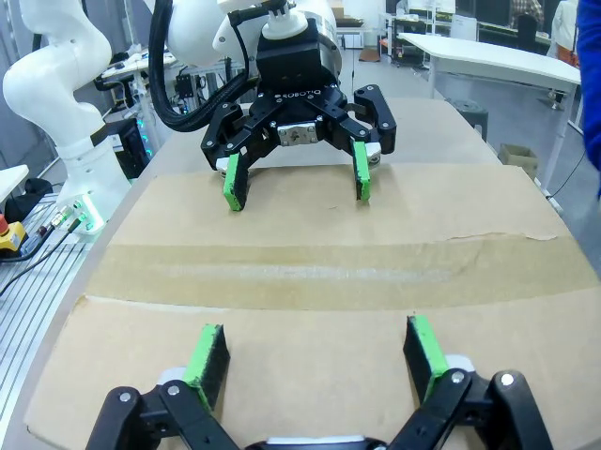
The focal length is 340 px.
From the camera's point of view, which is nearer: the spot at pixel (269, 281) or the spot at pixel (18, 226)? The spot at pixel (269, 281).
How much more remote from the camera is the spot at pixel (45, 262) than the spot at pixel (239, 194), in millimetres? No need to be exact. 321 mm.
Tell me if the spot at pixel (73, 261) is farther away than the spot at pixel (264, 206). Yep.
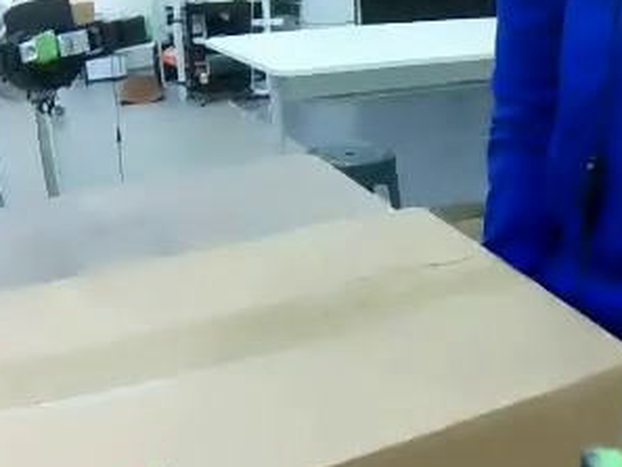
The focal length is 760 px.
From the camera's point of view, which is nearer: the spot at pixel (608, 174) or the spot at pixel (526, 348)? The spot at pixel (526, 348).
Tell me if the spot at pixel (491, 300) is farther away than the spot at pixel (334, 405). Yep.
